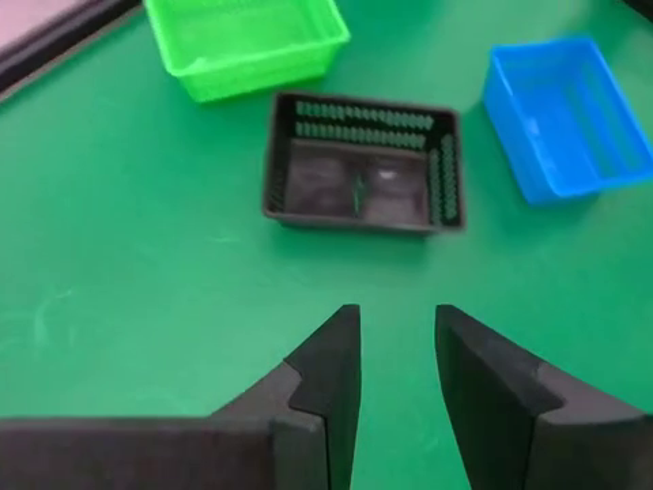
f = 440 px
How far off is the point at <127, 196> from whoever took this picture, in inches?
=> About 14.1 in from the camera.
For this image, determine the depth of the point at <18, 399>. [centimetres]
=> Estimated at 30.0 cm.
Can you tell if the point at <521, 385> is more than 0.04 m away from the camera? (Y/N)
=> Y
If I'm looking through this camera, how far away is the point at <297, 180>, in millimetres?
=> About 383 mm from the camera.
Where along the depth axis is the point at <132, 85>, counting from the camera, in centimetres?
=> I'd say 40.3 cm.
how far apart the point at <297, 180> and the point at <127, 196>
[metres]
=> Estimated: 0.135 m.
